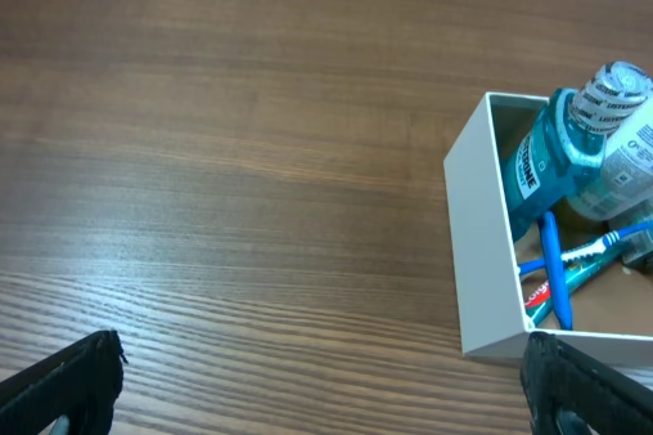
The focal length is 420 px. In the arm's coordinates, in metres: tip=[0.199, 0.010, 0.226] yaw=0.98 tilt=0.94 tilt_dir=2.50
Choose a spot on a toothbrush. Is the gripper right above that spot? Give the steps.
Toothbrush: pixel (599, 246)
Spot straight below the gripper: (300, 401)
Offset right in the picture ≈ 0.234 m
Offset up in the picture ≈ 0.111 m
Picture right, in the arm's axes = (cos(yaw), sin(yaw)) = (cos(0.98), sin(0.98)) = (0.557, 0.830)
Picture up, in the arm's axes = (-sin(yaw), cos(yaw)) = (-0.830, 0.557)
Move = offset right * picture right + offset up * picture up = 0.234 * (0.557, 0.830) + 0.111 * (-0.830, 0.557) = (0.038, 0.256) m
Goal = tip + move = (0.199, 0.010) + (0.038, 0.256) = (0.237, 0.266) m
Length of the move = sqrt(0.038^2 + 0.256^2) = 0.259 m
Lined up (within 0.02 m)? 0.259 >= 0.02, so no
